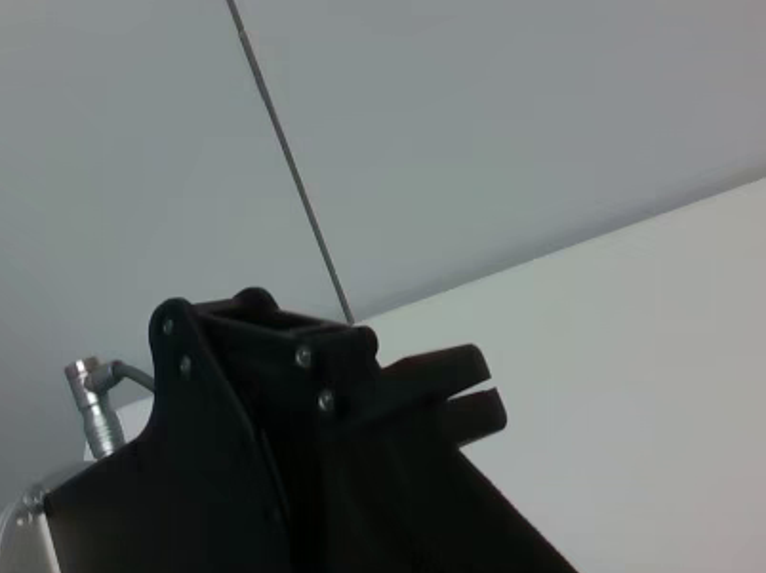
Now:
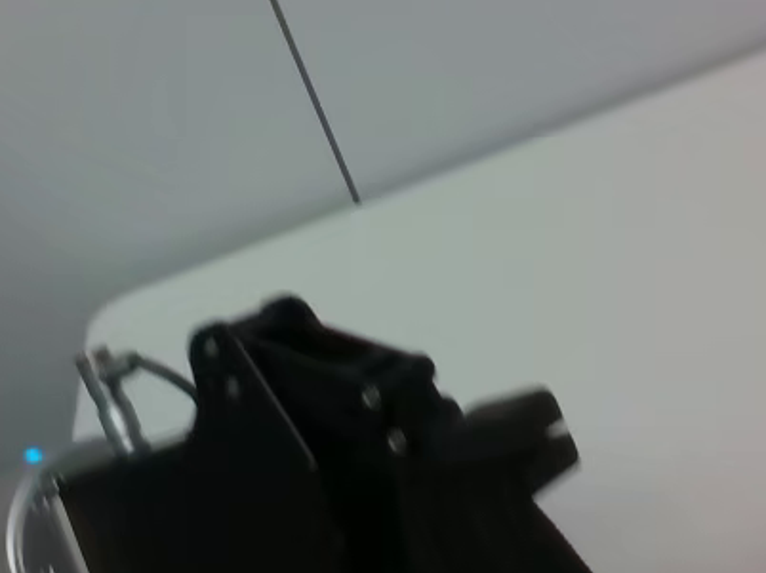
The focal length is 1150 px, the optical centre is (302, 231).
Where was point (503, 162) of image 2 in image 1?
[493, 290]
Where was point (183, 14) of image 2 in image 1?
[195, 142]
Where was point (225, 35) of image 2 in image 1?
[233, 162]
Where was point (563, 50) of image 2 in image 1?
[548, 189]
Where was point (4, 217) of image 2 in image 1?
[11, 331]
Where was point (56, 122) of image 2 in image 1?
[68, 240]
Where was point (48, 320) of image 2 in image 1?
[45, 436]
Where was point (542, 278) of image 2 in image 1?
[530, 393]
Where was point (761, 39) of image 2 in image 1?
[732, 185]
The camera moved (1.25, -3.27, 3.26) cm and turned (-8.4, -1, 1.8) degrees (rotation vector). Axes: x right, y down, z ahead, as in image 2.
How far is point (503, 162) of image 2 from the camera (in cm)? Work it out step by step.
Same point in image 1: (493, 290)
Lens distortion: small
Corrected for the turn = (493, 290) rotated by (8.4, 1, -1.8) degrees = (514, 115)
Disparity in y = 115 - 162 = -47 px
Pixels from centre = 115 - 231 = -116 px
Depth = (focal length · move down - pixels from centre · move ahead) / disparity = (1150 · (-3.27) - (-116) · 3.26) / (-47) = (-3760.5 - (-378.16)) / (-47) = -3382.34 / (-47) = 72.0 cm
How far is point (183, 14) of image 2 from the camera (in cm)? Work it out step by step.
Same point in image 1: (195, 142)
Lens distortion: small
Corrected for the turn = (195, 142) rotated by (8.4, 1, -1.8) degrees = (208, -27)
Disparity in y = -27 - 14 = -41 px
Pixels from centre = -27 - 231 = -258 px
Depth = (focal length · move down - pixels from centre · move ahead) / disparity = (1150 · (-3.27) - (-258) · 3.26) / (-41) = (-3760.5 - (-841.08)) / (-41) = -2919.42 / (-41) = 71.2 cm
